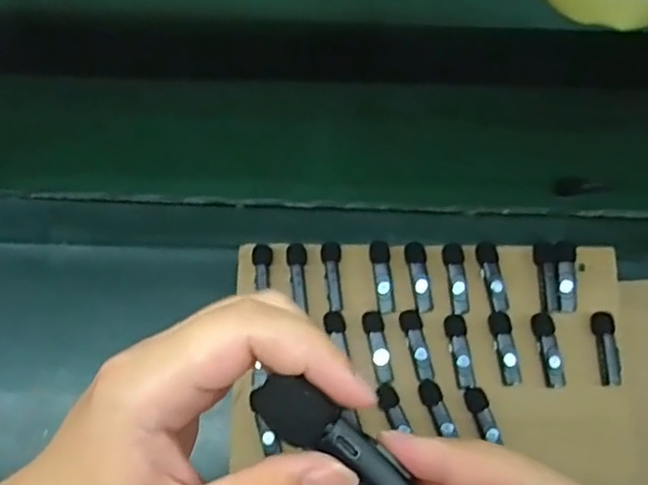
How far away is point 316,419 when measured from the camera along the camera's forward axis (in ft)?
0.609

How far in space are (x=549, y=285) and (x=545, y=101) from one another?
28.0 centimetres

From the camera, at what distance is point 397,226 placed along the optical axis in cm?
69.9

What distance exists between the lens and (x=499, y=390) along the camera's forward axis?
0.570 meters

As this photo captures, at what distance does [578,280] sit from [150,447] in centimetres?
50.5

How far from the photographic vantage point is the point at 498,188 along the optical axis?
2.659ft

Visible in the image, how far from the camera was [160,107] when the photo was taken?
2.473ft

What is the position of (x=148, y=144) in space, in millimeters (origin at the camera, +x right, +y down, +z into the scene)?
(-204, -113, 752)

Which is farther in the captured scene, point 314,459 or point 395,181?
point 395,181

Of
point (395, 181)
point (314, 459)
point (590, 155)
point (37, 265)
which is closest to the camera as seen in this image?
point (314, 459)

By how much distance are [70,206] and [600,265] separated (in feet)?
1.757

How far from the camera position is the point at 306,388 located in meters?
0.186

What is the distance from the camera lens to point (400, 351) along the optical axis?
1.885 feet

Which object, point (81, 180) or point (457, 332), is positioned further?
point (81, 180)

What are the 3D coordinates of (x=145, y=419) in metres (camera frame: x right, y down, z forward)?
(-0.049, 0.049, 0.176)

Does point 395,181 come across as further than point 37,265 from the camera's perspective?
Yes

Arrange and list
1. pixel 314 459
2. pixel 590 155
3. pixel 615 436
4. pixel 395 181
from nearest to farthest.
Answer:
pixel 314 459 < pixel 615 436 < pixel 590 155 < pixel 395 181

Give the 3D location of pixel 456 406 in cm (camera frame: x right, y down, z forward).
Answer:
(11.5, 14.3, 56.1)

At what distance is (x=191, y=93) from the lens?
0.756 m

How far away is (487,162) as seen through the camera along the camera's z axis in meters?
0.811

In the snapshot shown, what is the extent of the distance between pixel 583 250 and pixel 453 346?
15.8 centimetres

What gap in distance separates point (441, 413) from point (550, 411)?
9.5 cm
